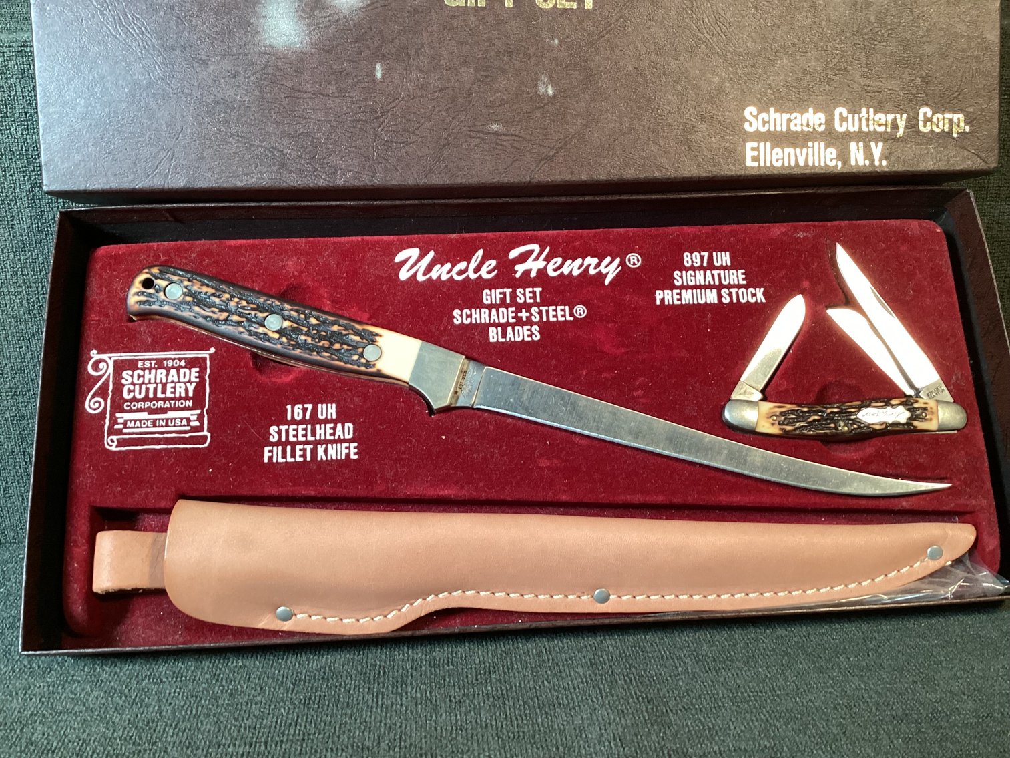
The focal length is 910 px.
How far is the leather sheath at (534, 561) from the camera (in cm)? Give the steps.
Opposite edges: (93, 550), (934, 571)
Actual size across the view ≈ 28.5 cm
Size in pixels = √((934 - 93)² + (571 - 550)²) = 841 px
Distance = focal length · actual size / size in pixels = 910 · 28.5 / 841 = 30.8 cm
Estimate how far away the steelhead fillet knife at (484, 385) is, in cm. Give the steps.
Opposite edges: (134, 277), (917, 494)
Actual size across the view ≈ 29.3 cm
Size in pixels = √((917 - 134)² + (494 - 277)²) = 813 px
Distance = focal length · actual size / size in pixels = 910 · 29.3 / 813 = 32.8 cm
